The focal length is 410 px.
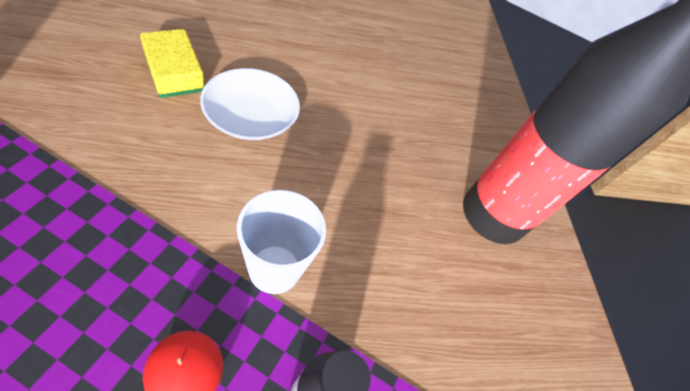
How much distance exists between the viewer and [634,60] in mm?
311

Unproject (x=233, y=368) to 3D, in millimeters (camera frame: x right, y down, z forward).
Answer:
(-99, 154, 368)

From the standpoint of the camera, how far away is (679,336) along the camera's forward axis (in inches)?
50.08

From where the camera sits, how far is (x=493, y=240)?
0.50m

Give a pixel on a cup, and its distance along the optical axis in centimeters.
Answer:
[279, 239], 42.4 centimeters

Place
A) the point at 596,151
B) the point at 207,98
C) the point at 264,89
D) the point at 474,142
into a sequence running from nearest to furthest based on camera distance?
the point at 596,151 → the point at 207,98 → the point at 264,89 → the point at 474,142

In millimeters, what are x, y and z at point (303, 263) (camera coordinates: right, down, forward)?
(-34, 56, 338)

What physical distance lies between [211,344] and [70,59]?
1.378ft

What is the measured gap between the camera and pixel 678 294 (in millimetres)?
1361

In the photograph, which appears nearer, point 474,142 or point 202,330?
point 202,330

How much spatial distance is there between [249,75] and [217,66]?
57mm

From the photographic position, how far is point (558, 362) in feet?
1.44

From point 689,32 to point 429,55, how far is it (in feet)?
1.39

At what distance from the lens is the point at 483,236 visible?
507 mm

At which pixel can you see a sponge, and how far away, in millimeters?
[172, 63], 510 millimeters

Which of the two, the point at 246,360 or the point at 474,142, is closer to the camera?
the point at 246,360

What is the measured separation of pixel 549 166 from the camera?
1.292ft

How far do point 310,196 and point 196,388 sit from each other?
23.8 cm

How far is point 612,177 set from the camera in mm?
1456

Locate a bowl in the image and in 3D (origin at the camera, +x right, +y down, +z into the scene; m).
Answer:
(250, 103), at (-0.124, -0.119, 0.539)
